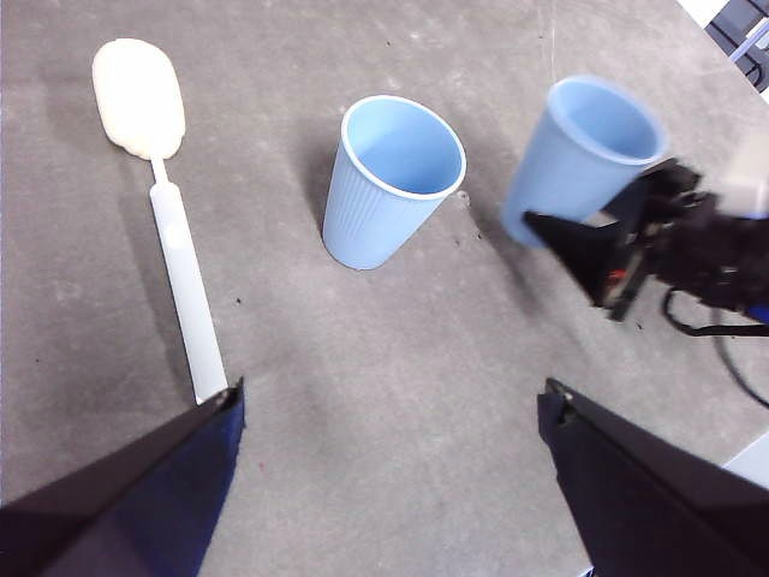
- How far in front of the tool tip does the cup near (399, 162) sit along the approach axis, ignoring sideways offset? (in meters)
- 0.294 meters
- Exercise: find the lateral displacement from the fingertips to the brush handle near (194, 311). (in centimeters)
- 12.3 centimeters to the left
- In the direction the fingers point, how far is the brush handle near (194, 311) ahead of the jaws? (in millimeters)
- 195 millimeters
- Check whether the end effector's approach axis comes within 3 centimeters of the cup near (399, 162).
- Yep
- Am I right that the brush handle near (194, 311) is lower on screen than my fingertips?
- Nope
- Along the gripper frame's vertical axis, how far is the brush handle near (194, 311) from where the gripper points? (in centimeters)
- 5.9 centimeters down
